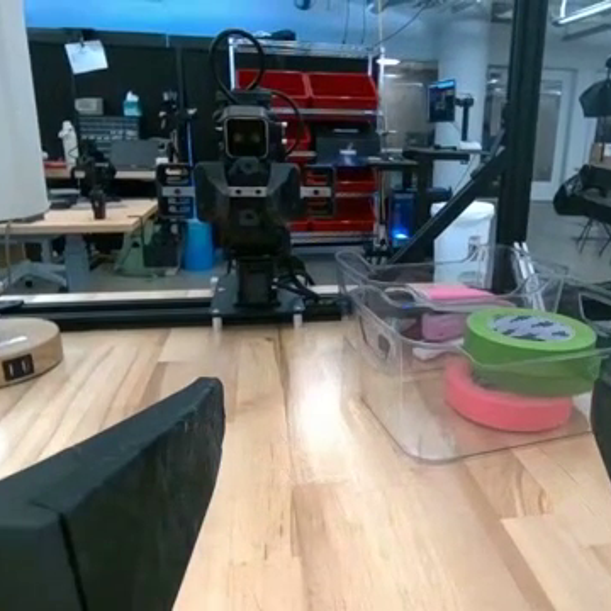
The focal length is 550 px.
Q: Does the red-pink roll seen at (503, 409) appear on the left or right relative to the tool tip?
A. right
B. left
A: A. right
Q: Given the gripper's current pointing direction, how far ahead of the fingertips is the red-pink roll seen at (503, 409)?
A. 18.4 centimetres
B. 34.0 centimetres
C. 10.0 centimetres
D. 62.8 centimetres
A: B. 34.0 centimetres
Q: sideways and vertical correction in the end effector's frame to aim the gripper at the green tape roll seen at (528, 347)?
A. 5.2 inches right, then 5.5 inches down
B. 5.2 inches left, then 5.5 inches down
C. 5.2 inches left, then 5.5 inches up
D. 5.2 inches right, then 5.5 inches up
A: A. 5.2 inches right, then 5.5 inches down
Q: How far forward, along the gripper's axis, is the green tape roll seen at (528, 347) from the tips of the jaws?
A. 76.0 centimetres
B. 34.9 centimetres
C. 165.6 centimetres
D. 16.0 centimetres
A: B. 34.9 centimetres
